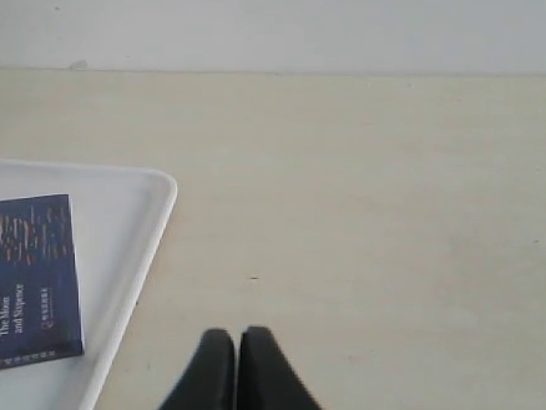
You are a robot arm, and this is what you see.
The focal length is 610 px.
From this vantage point, how far off is the surface at (x=225, y=376)? A rough figure will do.
Answer: Around 94 millimetres.
how far away is the surface at (x=195, y=304) from the camera in this shot
A rough figure will do.
Answer: Somewhere near 377 millimetres.
how far away is the surface at (x=388, y=282) from the camera in this shot
A rough figure will do.
Answer: It's roughly 397 millimetres from the lens.
In this picture, how far from the camera is the surface at (x=360, y=320)? A rough figure will do.
Answer: Roughly 368 millimetres from the viewpoint.
How distant is the surface at (x=195, y=304) from the surface at (x=360, y=320)? A rough figure will do.
Answer: Close to 101 millimetres.
